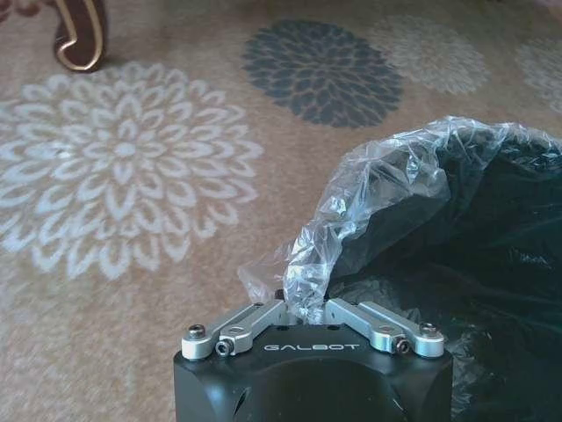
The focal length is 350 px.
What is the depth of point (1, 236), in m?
0.455
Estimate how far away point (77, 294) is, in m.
0.437
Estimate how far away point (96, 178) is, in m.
0.527
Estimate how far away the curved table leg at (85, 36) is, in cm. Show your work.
True span ≈ 8.6 cm
Endpoints: (56, 36), (105, 36)
Span in pixels = 105 - 56 = 49 px
Depth = focal length · true span / span in pixels = 350 · 8.6 / 49 = 61.4 cm
